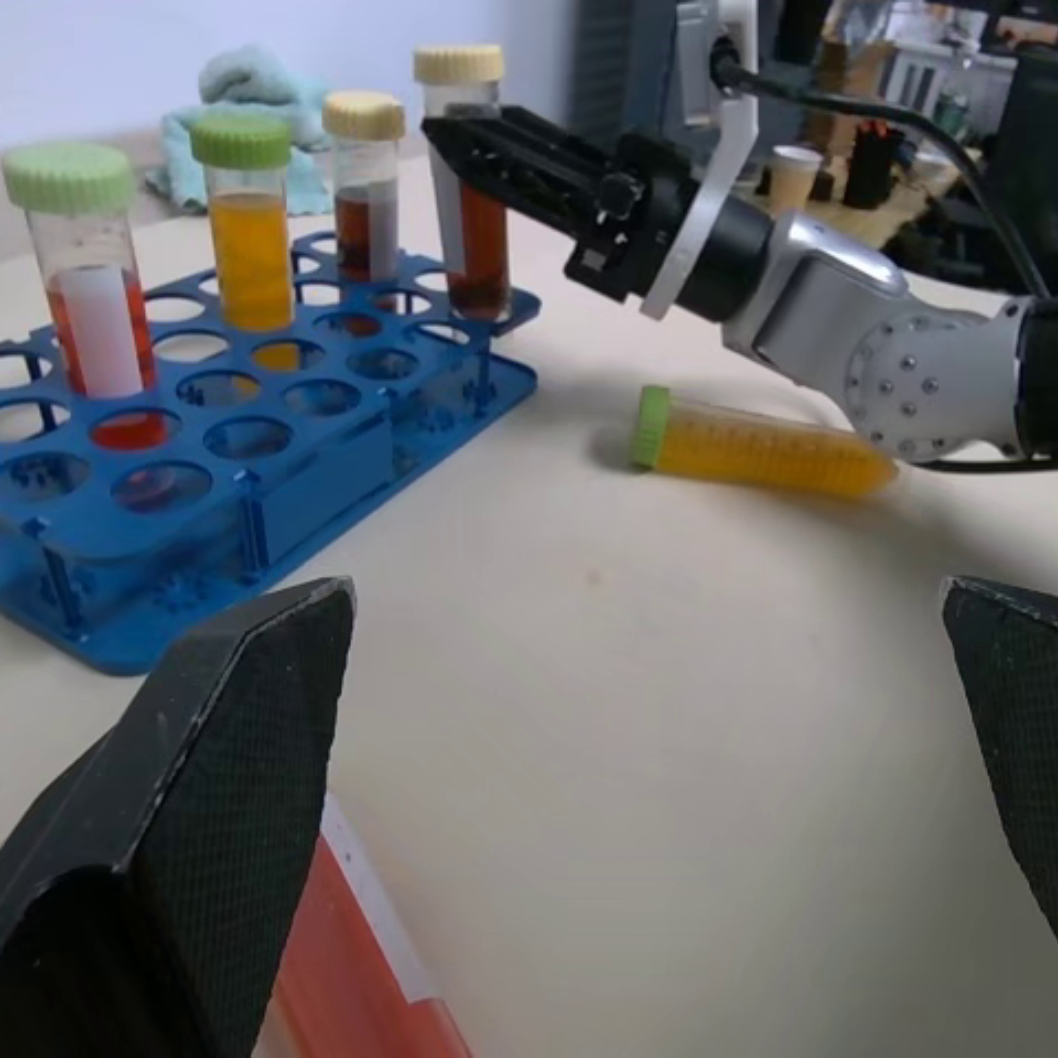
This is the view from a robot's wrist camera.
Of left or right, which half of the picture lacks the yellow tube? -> left
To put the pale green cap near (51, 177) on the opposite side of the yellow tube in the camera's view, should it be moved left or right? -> right
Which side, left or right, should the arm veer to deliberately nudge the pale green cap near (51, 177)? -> left
